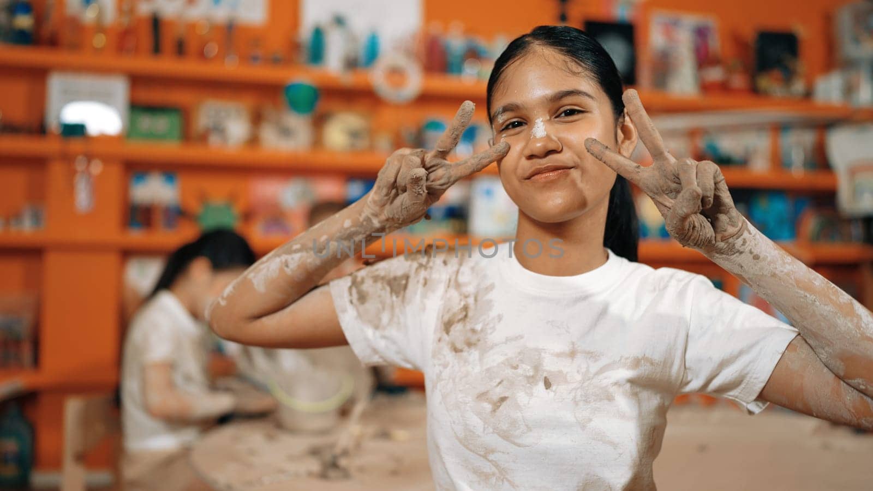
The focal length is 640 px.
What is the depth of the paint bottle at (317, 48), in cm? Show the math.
Opposite edges: (317, 25), (315, 65)
Actual size: about 20.1 cm
Apparent size = sqrt((317 - 315)^2 + (65 - 25)^2) = 40 px
Depth = focal length * actual size / apparent size = 640 * 20.1 / 40 = 321.6 cm
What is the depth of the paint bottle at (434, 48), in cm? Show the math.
Opposite edges: (434, 23), (434, 73)
Actual size: about 25.9 cm
Apparent size = 73 - 23 = 50 px
Depth = focal length * actual size / apparent size = 640 * 25.9 / 50 = 331.5 cm
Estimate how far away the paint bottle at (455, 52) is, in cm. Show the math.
Opposite edges: (455, 22), (455, 75)
Actual size: about 27.5 cm
Apparent size = 75 - 22 = 53 px
Depth = focal length * actual size / apparent size = 640 * 27.5 / 53 = 332.1 cm
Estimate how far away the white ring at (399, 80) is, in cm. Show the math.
Opposite edges: (370, 77), (423, 77)
Actual size: about 26.2 cm
Apparent size = 423 - 370 = 53 px
Depth = focal length * actual size / apparent size = 640 * 26.2 / 53 = 316.4 cm
